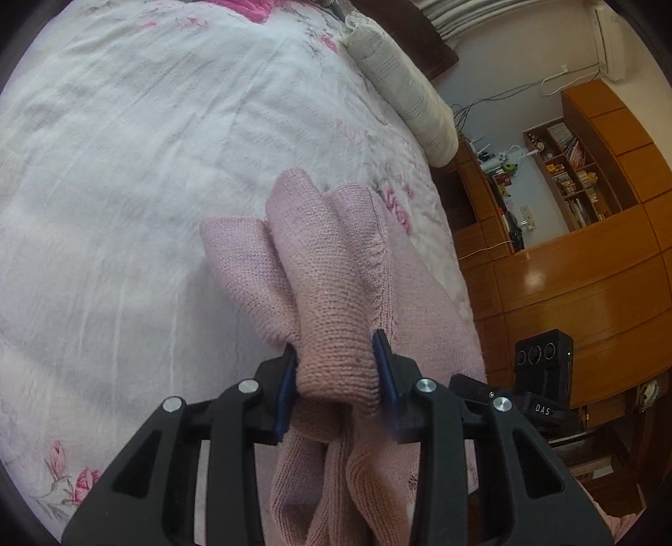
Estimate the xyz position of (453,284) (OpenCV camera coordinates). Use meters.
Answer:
(0.307, 0.020, 0.636)

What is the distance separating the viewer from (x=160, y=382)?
0.417 feet

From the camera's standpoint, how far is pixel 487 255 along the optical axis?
1.588 metres

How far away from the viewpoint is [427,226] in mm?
640

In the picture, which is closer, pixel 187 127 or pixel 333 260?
pixel 333 260

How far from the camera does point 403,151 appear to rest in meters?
0.709

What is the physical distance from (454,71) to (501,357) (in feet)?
6.691

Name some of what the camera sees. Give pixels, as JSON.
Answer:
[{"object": "floral bedspread", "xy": [126, 167]}]

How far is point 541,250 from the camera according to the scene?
1.319 m

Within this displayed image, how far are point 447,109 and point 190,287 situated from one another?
137.4cm

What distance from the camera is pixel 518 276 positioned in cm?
140.6

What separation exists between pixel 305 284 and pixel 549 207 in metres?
2.565

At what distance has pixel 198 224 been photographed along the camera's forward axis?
182 mm

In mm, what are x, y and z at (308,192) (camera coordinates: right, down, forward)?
(-18, -52, 154)

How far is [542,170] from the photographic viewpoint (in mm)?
1677

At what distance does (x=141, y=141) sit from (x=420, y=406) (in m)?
0.269

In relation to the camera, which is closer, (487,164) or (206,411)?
(206,411)

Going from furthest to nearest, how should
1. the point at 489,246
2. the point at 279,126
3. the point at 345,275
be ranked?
1. the point at 489,246
2. the point at 279,126
3. the point at 345,275
